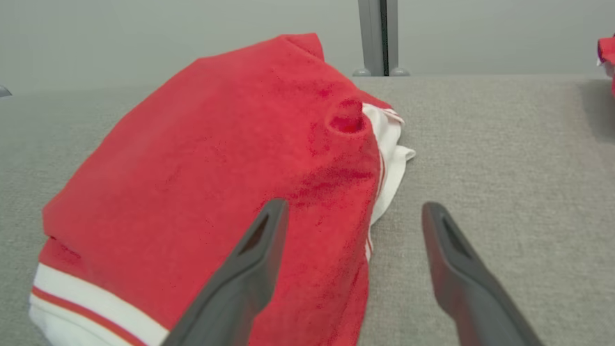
Along the camera's viewing axis, point (92, 231) is 0.169 metres out.
Along the camera's viewing axis, point (35, 258) is 0.216 metres out.
Along the camera's viewing axis, point (175, 310) is 0.139 metres out.
Along the camera's viewing axis, point (405, 282) is 0.152 metres out.
Along the camera's viewing axis, point (500, 131) is 0.226 metres out.
Along the camera's viewing axis, point (383, 283) is 0.154 metres out.
The distance from point (92, 231) to point (175, 310) is 0.062 metres.
